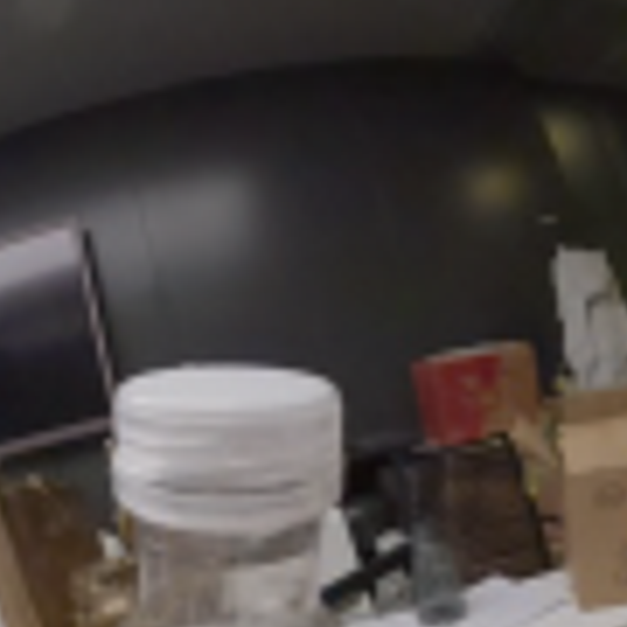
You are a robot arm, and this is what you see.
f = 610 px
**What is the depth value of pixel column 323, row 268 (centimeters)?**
258.2

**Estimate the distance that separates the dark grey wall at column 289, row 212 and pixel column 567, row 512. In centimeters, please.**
200.1

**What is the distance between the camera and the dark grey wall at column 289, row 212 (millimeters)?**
2618

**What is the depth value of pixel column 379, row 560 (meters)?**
1.598

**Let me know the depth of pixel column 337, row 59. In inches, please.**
112.0

